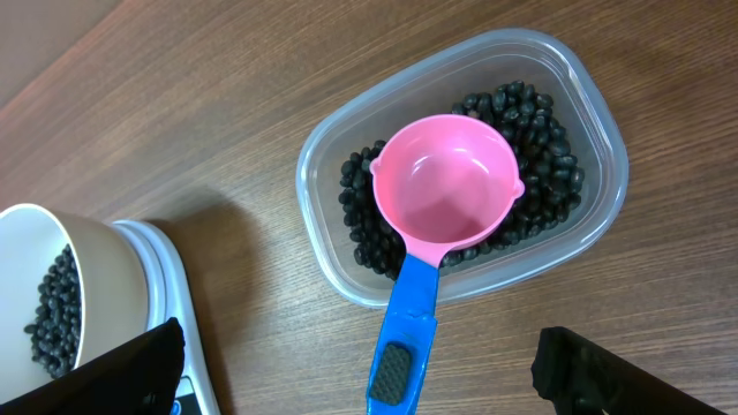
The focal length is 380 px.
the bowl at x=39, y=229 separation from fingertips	36.4 centimeters.
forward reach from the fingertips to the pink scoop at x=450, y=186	13.7 centimeters.
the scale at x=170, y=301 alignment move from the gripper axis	17.1 centimeters left, 13.8 centimeters down.
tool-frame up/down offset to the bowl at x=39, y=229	8.1 centimeters down.
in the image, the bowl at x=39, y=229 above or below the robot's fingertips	Above.
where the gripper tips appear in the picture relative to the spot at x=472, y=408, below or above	Above.
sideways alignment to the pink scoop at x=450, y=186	5.0 centimeters right.
